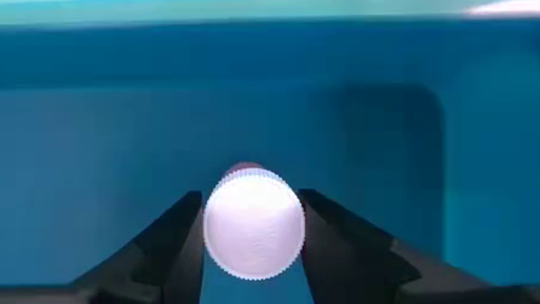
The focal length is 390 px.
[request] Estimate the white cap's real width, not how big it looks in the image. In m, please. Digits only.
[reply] 0.026
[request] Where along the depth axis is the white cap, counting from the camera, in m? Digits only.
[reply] 0.091
